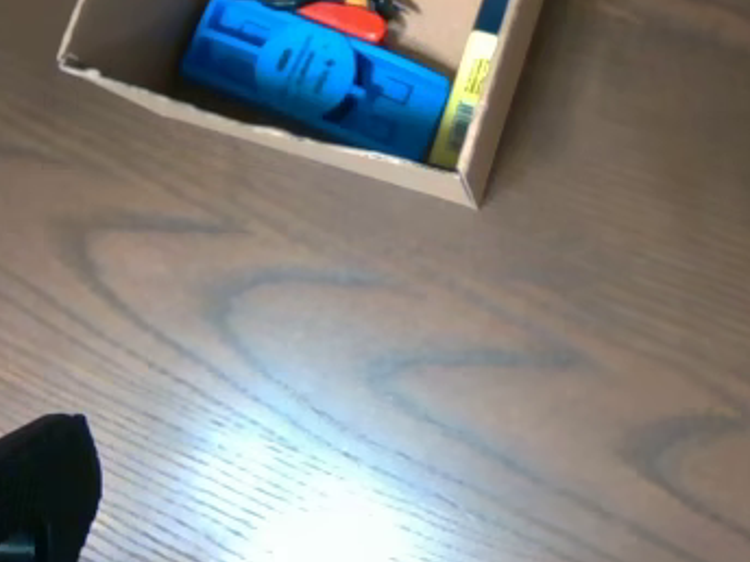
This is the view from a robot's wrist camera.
the blue whiteboard duster at (x=264, y=55) span	5.6 in
the blue whiteboard duster at (x=264, y=55) - width	2.0 in
the red highlighter at (x=343, y=18) z distance from camera	14.9 in
3D distance between the red highlighter at (x=343, y=18) and the blue whiteboard duster at (x=264, y=55)	1.8 in
